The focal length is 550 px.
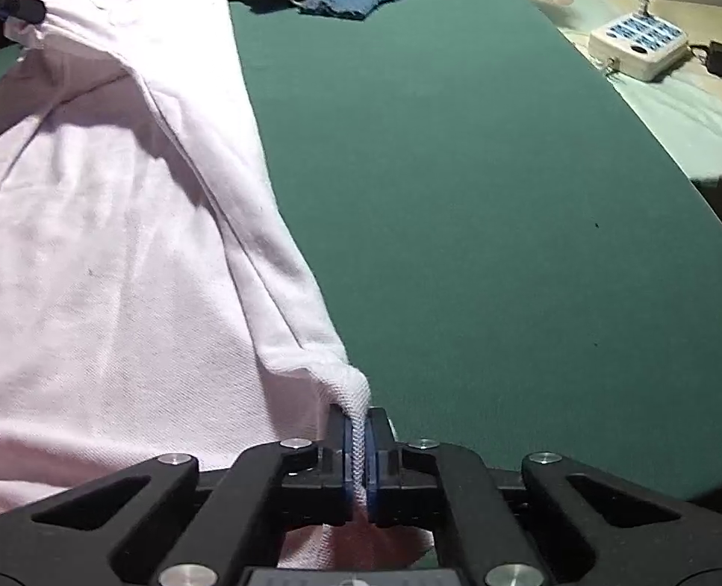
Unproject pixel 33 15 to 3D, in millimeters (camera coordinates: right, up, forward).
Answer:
(-228, 192, 301)

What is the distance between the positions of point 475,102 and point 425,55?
75 mm

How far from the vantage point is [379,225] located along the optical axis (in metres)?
0.274

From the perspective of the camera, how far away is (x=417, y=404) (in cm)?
21.0

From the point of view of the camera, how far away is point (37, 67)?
1.266ft

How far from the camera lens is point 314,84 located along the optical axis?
1.201ft

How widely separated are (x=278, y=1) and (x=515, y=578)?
537mm

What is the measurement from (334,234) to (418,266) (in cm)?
4.6

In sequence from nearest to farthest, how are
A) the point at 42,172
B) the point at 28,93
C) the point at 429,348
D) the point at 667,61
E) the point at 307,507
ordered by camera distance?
1. the point at 307,507
2. the point at 429,348
3. the point at 42,172
4. the point at 28,93
5. the point at 667,61

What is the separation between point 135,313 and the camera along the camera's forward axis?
239 millimetres

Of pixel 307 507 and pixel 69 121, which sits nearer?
pixel 307 507

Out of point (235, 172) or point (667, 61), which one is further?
point (667, 61)

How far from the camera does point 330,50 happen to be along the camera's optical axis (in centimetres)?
40.0

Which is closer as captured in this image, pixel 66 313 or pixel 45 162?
pixel 66 313

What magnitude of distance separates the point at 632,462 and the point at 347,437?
13.0 centimetres

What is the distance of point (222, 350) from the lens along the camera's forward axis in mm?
224

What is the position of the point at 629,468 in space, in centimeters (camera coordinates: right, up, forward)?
(10.2, -6.7, 18.6)

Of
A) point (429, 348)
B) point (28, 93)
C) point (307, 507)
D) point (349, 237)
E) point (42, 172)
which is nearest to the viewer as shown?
point (307, 507)

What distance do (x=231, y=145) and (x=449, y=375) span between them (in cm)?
17.8

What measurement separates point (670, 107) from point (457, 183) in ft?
1.456

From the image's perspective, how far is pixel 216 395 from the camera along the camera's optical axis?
0.691 feet

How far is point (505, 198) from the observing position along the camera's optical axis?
28.3cm

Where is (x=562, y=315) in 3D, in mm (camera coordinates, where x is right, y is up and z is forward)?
(89, -10, 234)
